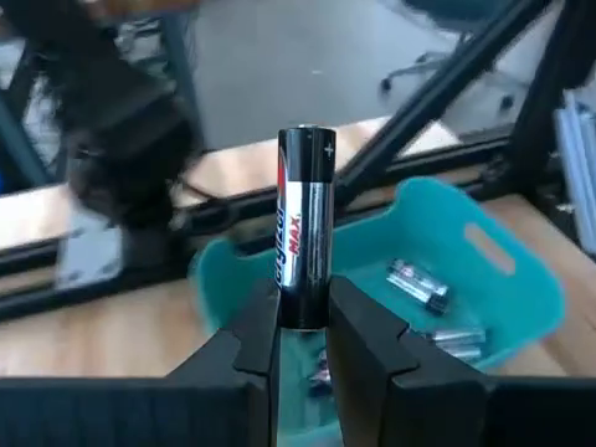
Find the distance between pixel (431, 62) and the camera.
Approx. 2330 millimeters.
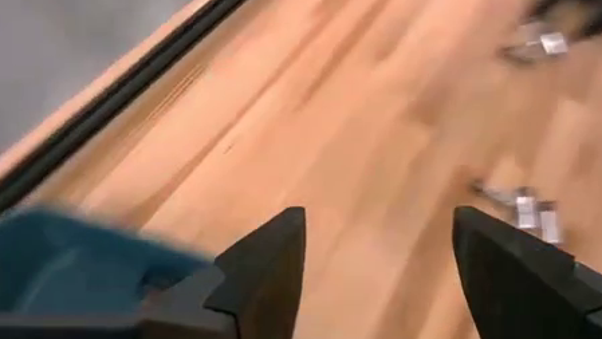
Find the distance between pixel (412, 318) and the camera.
Approx. 406 millimeters.
